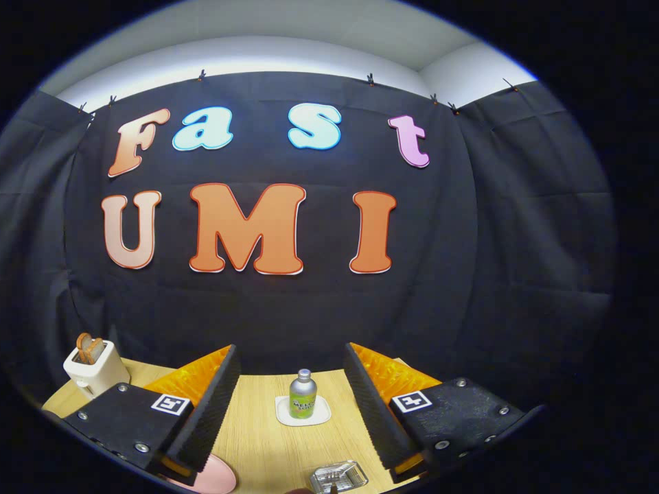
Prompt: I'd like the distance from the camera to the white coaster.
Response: about 38.4 centimetres

